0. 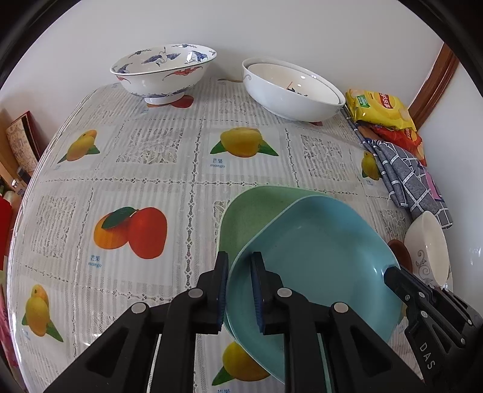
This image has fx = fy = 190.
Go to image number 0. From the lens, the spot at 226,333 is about 13.2 centimeters away.
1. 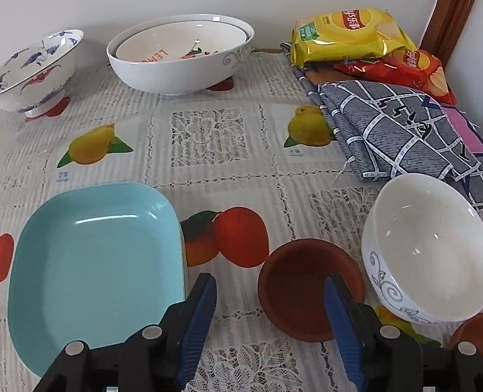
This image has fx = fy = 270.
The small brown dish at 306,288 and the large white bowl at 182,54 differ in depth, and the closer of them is the small brown dish.
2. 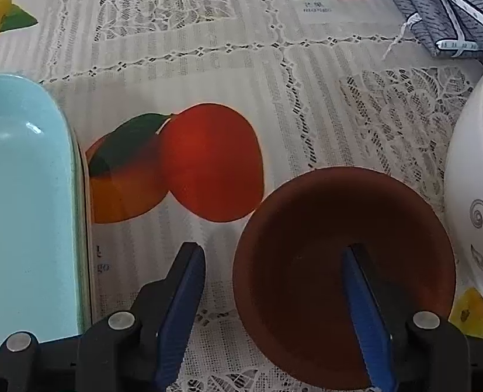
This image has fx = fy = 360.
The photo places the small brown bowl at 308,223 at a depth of 12.1 centimeters.
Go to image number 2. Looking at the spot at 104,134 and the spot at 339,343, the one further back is the spot at 104,134.
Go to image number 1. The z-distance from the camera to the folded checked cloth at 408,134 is 21.0 centimeters.
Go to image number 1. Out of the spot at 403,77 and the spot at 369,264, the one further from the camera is the spot at 403,77.
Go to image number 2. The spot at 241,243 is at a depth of 10.9 centimeters.
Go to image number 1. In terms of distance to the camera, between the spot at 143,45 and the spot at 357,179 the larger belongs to the spot at 143,45.
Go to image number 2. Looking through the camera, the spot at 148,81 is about 16.1 centimeters away.
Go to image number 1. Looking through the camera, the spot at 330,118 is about 29.6 centimeters away.
